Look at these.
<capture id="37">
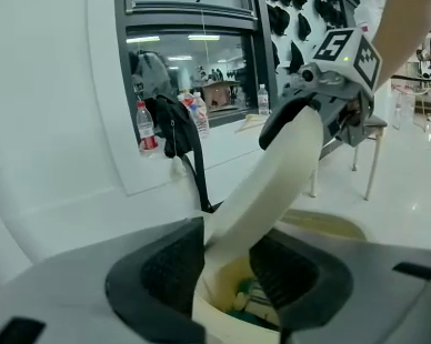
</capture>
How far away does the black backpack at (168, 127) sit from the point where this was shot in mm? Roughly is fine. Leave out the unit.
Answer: 610
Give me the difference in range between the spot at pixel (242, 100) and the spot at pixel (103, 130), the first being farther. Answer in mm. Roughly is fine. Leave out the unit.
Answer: 692
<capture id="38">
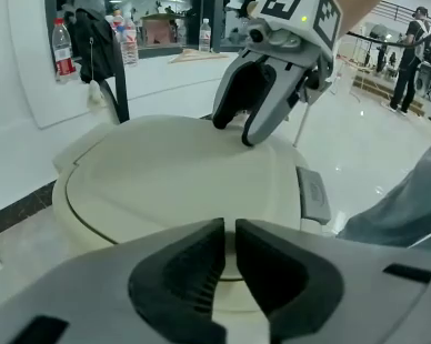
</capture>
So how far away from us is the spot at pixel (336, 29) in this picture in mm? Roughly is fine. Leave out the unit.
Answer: 109
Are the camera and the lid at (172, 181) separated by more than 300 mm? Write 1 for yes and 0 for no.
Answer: 0
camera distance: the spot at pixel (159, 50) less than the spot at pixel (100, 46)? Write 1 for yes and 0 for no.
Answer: 0
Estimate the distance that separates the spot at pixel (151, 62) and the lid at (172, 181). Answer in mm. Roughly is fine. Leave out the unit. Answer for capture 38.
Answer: 801
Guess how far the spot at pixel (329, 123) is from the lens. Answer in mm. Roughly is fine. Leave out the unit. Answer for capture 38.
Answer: 1306
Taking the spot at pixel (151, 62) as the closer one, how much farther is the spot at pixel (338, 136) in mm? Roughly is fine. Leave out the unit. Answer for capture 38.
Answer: 508
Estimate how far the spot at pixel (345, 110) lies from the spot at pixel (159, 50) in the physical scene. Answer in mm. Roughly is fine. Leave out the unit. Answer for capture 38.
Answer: 2027
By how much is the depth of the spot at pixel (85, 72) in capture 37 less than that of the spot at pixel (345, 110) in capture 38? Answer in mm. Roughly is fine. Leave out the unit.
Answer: 1150
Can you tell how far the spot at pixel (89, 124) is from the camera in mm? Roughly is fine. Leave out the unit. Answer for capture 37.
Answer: 474
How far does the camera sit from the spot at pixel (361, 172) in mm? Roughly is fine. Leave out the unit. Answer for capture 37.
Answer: 963
